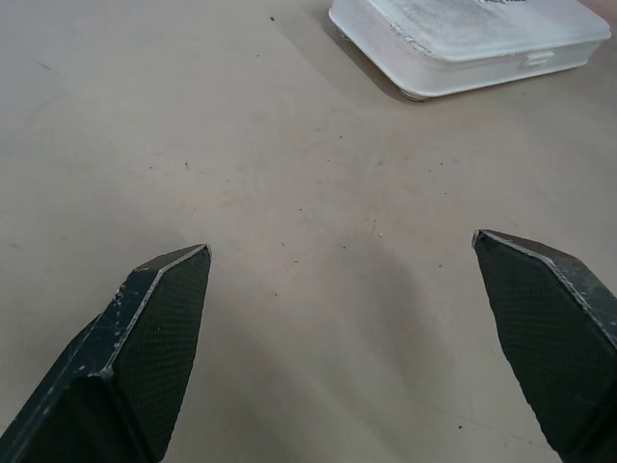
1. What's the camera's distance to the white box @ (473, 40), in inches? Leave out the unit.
8
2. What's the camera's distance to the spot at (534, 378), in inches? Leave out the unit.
3
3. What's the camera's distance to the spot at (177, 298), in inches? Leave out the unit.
3
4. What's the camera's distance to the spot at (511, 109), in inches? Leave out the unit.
8
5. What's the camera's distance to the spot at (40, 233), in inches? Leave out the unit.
4
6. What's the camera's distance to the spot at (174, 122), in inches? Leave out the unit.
6
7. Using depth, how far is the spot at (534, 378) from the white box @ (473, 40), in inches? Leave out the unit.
7
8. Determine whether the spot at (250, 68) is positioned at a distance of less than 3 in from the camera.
no
